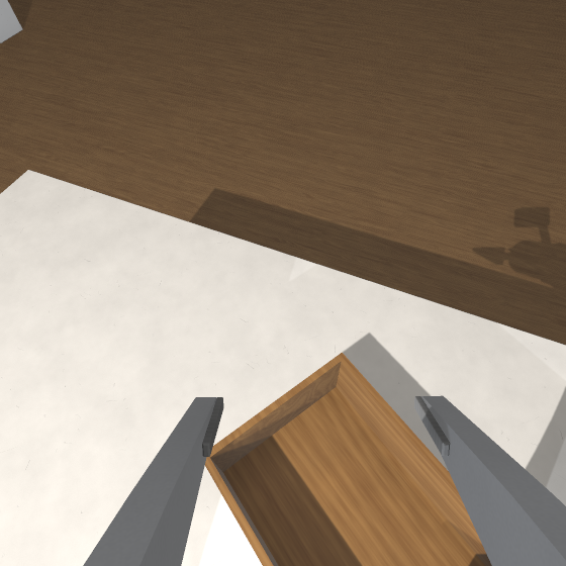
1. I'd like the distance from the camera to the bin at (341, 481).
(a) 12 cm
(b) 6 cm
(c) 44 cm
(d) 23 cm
c
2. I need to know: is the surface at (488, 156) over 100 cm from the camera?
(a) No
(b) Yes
b
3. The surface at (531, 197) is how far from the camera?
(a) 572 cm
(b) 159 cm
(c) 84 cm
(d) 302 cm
b
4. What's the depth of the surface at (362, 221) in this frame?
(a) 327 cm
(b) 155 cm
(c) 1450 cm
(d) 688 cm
b
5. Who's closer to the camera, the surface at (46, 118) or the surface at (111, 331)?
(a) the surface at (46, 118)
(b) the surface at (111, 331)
b
